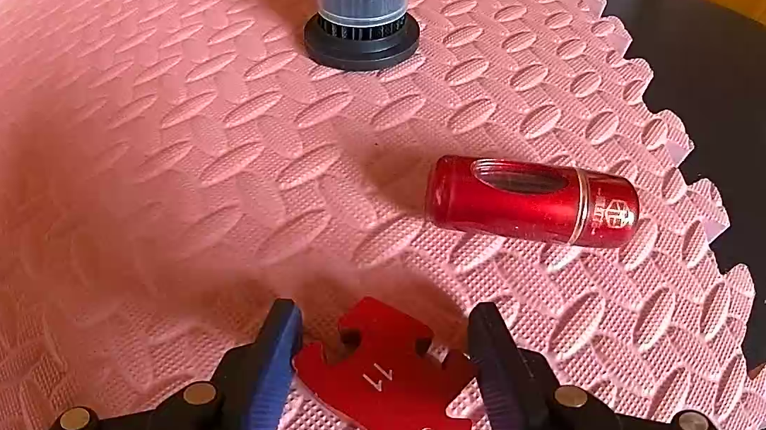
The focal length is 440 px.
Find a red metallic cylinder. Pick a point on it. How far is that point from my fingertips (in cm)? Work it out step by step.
Where the fingertips would meet: at (388, 315), depth ≈ 12.9 cm
Red metallic cylinder: at (536, 202), depth ≈ 12.7 cm
Forward = object depth - fingertip depth = 12.7 - 12.9 = -0.2 cm
Right of the fingertips ≈ 4.5 cm
Down from the fingertips ≈ -3.5 cm
Distance = sqrt(forward^2 + right^2 + down^2) = sqrt((-0.2)^2 + 4.5^2 + (-3.5)^2) = 5.7 cm
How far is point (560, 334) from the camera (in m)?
0.125
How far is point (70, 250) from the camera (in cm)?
13.6
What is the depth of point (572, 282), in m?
0.137
